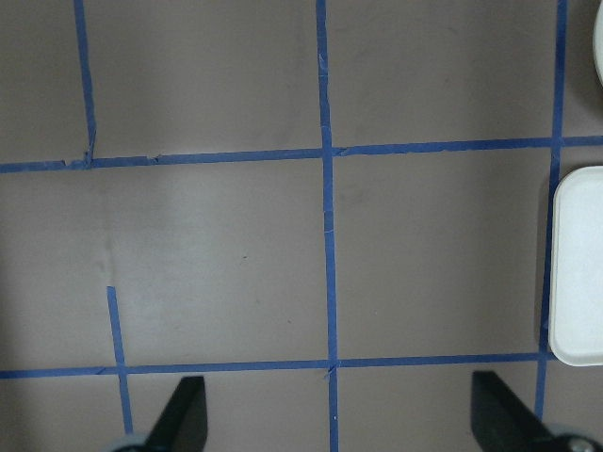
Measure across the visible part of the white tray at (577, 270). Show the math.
Actual span ≈ 21.9 cm
Opposite edges: (576, 170), (576, 364)
Span in pixels = 364 - 170 = 194 px
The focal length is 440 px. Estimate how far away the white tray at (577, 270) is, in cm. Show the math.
Depth = focal length · actual span / span in pixels = 440 · 21.9 / 194 = 49.7 cm
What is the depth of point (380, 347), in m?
0.500
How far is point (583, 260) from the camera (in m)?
0.475
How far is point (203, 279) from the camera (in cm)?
48.9
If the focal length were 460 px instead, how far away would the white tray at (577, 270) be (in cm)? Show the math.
Depth = focal length · actual span / span in pixels = 460 · 21.9 / 194 = 51.9 cm
